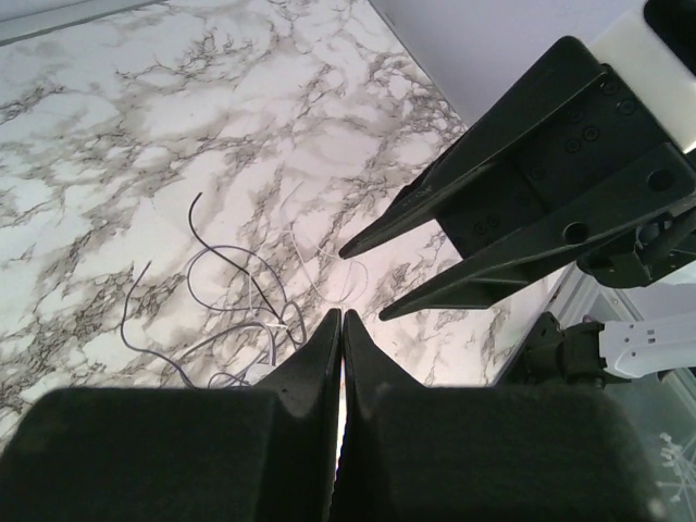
[request] the spot at pixel <144, 384> further from lens than the spot at pixel <345, 251>
Return JSON.
[reply] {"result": true}
[request] Next, the distance between the spot at pixel <345, 178> and the spot at pixel <144, 384>. In cm, please. Return JSON.
[reply] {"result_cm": 37.0}
[request] How far from the camera would you say the spot at pixel <345, 178> is, in cm? Return JSON.
[reply] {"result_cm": 61.9}
